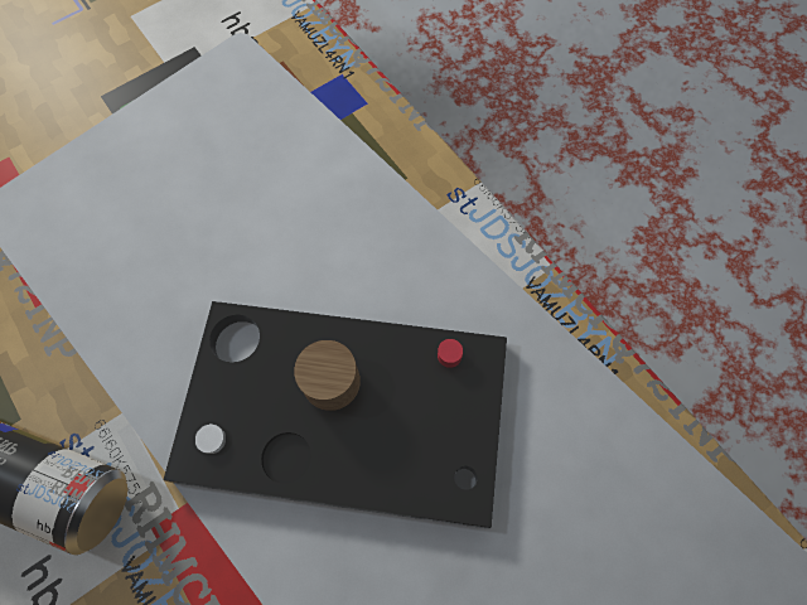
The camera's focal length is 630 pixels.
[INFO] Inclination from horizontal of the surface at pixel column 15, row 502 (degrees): 21°
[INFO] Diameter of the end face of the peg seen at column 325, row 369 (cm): 3.9 centimeters
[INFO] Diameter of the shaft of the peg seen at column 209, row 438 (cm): 1.8 centimeters
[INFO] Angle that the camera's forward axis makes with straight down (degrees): 22°
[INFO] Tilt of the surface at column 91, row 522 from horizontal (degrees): 90°
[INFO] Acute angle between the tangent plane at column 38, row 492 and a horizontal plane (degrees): 0°
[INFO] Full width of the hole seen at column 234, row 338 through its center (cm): 3.5 centimeters
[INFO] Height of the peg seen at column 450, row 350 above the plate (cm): 1.2 centimeters
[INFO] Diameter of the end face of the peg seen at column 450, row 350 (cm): 1.7 centimeters
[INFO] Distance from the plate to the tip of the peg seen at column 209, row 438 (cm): 0.6 centimeters
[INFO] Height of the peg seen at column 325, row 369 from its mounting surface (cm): 3.1 centimeters
